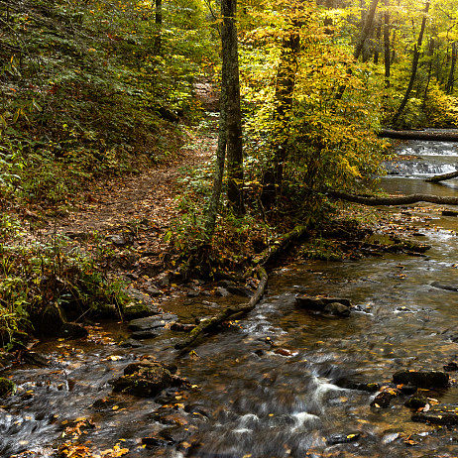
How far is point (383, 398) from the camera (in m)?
4.814
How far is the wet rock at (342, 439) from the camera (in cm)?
421.5
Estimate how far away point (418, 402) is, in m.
4.676
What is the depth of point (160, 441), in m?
4.109
